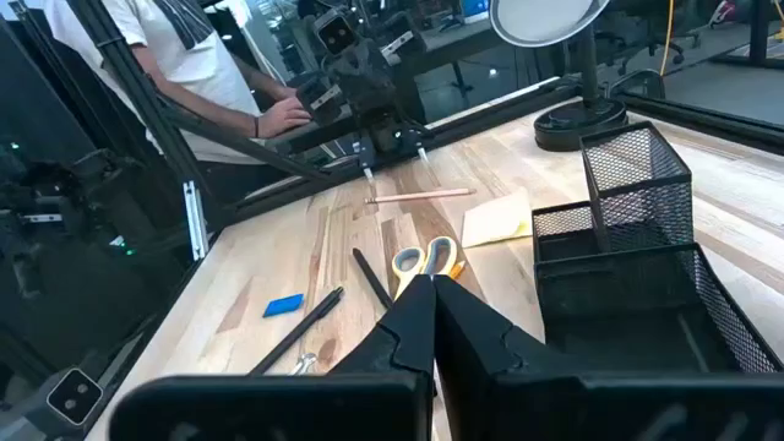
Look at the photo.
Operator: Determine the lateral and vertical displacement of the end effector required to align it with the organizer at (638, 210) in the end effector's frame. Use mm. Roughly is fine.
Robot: 141 to the right / 26 down
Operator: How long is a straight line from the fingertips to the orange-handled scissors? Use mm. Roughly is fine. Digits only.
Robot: 314
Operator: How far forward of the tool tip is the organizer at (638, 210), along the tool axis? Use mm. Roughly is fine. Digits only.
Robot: 141
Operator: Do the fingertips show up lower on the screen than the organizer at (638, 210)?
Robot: yes
